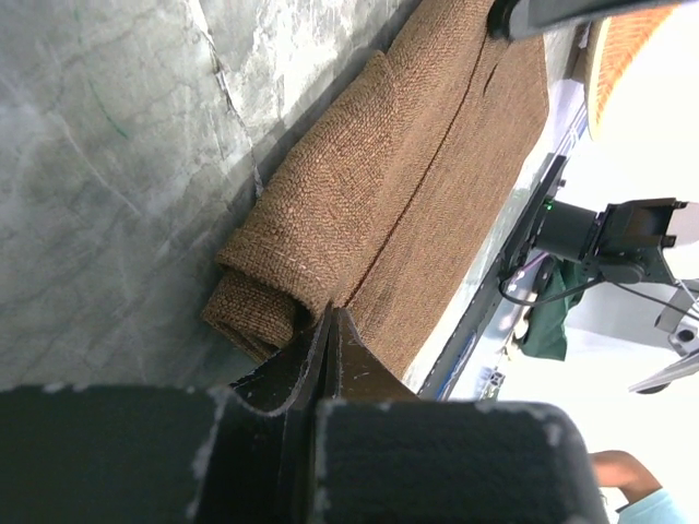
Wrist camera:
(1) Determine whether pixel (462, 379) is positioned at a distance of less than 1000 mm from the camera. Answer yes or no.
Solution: yes
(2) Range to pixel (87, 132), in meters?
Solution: Pixel (87, 132) sits about 0.070 m away.
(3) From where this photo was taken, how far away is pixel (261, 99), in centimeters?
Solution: Estimated at 9.8 cm.
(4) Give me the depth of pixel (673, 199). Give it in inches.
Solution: Close to 17.0 in.
